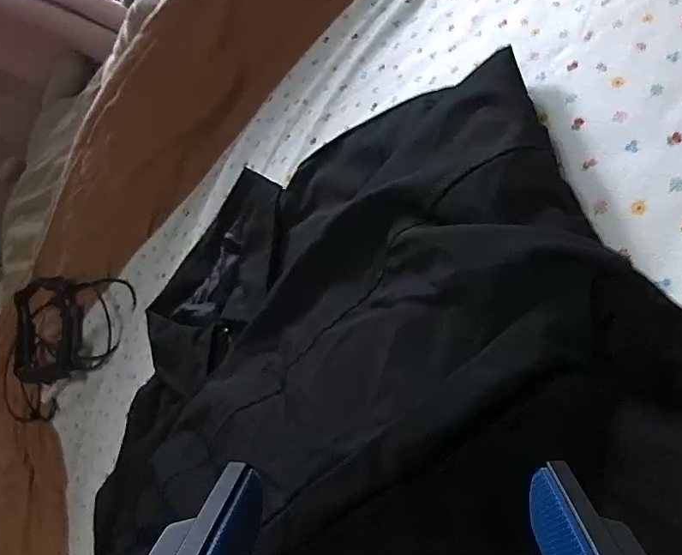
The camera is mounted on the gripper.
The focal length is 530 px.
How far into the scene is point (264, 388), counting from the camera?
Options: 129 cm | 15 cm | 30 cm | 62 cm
30 cm
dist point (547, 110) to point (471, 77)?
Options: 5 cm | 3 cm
5 cm
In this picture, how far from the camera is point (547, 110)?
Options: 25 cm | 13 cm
25 cm
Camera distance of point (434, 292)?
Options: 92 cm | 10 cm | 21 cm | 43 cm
21 cm
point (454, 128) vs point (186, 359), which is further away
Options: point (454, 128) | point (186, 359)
point (186, 359)
